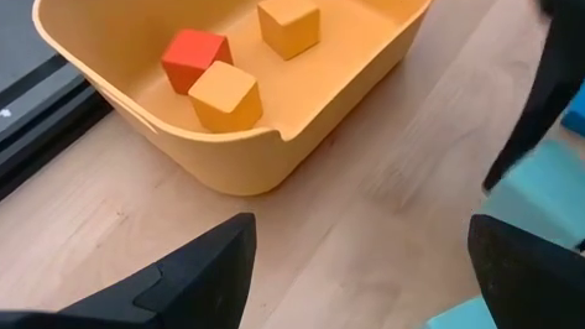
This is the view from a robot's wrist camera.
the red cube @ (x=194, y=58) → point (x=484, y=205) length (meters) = 0.179
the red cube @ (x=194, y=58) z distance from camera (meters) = 0.241
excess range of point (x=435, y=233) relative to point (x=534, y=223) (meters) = 0.085
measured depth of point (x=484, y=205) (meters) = 0.142
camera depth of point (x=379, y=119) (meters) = 0.252
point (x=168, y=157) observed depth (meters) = 0.245
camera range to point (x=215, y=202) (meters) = 0.227
